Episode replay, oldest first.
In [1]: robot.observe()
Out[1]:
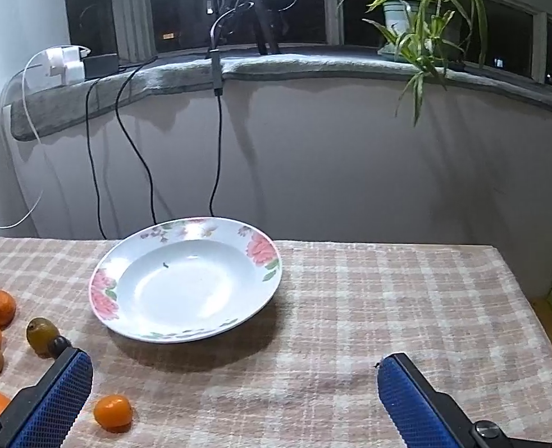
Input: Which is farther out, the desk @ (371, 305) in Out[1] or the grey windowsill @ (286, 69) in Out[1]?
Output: the grey windowsill
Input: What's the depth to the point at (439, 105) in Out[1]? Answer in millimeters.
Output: approximately 467 millimeters
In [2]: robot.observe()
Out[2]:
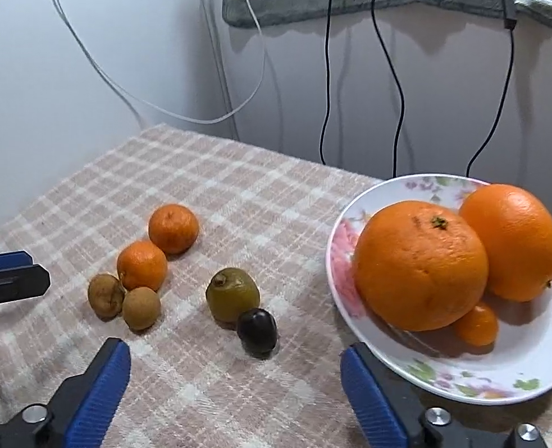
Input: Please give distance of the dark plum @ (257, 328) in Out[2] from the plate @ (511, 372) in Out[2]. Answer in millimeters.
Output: approximately 141 millimeters
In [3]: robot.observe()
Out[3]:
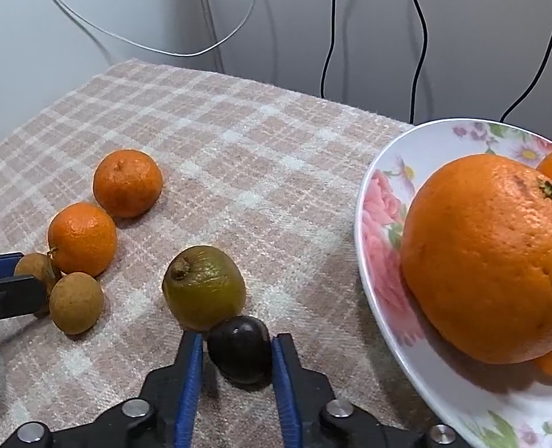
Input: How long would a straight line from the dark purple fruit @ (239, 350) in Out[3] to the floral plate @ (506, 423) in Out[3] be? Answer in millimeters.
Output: approximately 93 millimeters
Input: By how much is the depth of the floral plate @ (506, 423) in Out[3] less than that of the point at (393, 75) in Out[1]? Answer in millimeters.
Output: 374 millimeters
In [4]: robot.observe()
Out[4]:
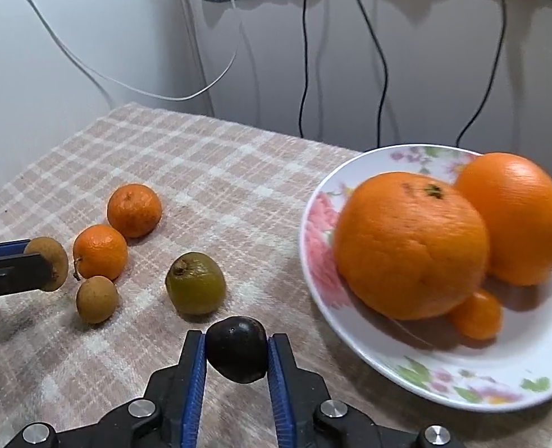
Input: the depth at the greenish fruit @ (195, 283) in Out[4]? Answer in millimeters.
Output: approximately 165 millimeters
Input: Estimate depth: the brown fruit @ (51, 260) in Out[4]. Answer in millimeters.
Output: approximately 150 millimeters
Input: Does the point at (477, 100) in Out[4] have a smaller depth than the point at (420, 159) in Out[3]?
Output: no
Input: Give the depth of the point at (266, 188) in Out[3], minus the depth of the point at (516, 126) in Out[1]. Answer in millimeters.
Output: -279 millimeters
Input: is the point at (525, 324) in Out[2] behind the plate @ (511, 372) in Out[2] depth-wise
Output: yes
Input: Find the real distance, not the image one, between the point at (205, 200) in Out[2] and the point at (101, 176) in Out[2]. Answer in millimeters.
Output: approximately 172 millimeters
